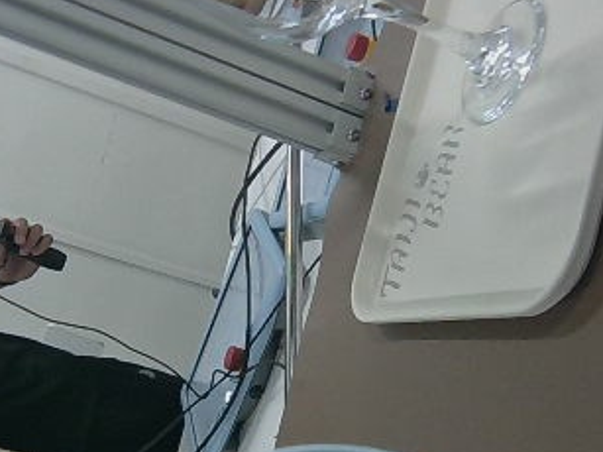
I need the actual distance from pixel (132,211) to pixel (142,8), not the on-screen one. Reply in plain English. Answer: I'd say 197.2 cm.
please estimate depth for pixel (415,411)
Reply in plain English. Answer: 48.0 cm, roughly.
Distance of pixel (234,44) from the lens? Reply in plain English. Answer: I'd say 64.2 cm.
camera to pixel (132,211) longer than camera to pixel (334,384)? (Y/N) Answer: Y
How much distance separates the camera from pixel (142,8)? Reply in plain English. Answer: It's 62.1 cm away.
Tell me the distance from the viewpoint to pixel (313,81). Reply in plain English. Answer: Somewhere near 66.3 cm.
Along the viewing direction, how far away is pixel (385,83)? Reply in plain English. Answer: It's 66.3 cm away.
